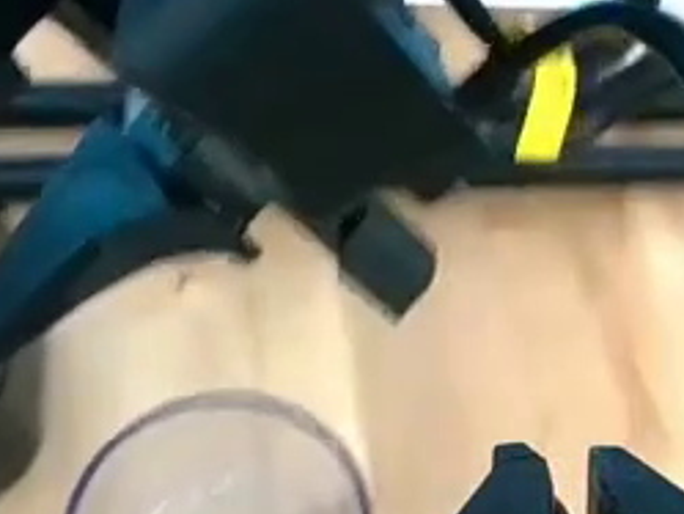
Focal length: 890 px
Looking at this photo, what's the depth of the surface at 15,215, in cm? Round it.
In this image, the depth of the surface at 15,215 is roughly 49 cm.
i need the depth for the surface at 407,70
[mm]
From where the picture was taken, the surface at 407,70 is about 137 mm away.
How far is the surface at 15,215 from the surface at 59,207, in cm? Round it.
The Euclidean distance from the surface at 15,215 to the surface at 59,207 measures 30 cm.
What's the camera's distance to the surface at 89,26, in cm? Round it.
The surface at 89,26 appears at a camera distance of 19 cm.
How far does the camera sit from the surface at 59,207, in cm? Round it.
Seen from the camera, the surface at 59,207 lies at a depth of 21 cm.
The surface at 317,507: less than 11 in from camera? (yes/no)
no
